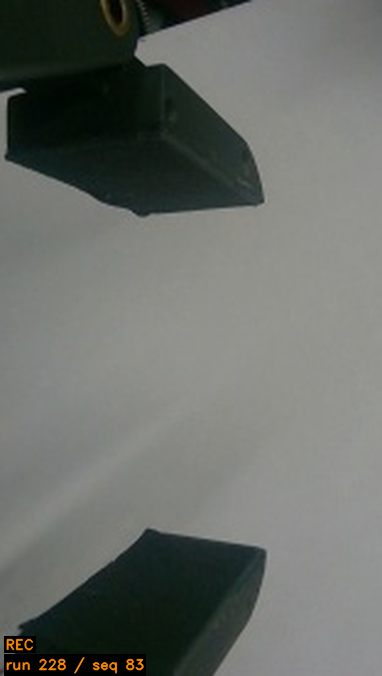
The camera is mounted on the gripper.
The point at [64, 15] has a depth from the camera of 0.062 m.
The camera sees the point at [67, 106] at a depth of 0.075 m.
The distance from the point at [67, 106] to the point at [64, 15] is 0.014 m.
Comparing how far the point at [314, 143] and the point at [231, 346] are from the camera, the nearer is the point at [231, 346].
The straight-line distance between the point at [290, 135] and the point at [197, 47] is 0.056 m.
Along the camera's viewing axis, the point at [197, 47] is 0.235 m out.
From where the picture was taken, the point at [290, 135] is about 0.244 m away.
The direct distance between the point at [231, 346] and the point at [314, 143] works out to 0.116 m.
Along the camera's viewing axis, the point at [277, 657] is 0.178 m out.
